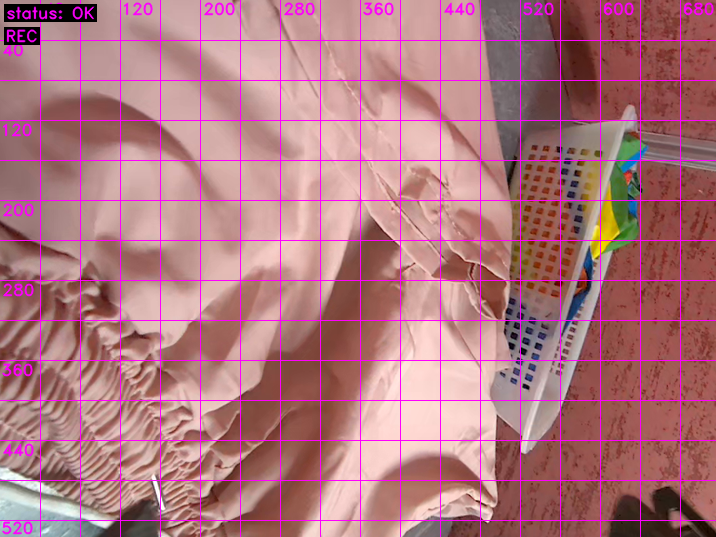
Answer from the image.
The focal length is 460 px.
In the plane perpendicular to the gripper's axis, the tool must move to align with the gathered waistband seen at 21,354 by 10.4 centimetres to the left and 0.7 centimetres up.
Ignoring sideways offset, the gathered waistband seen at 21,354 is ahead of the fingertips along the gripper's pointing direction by 4.7 centimetres.
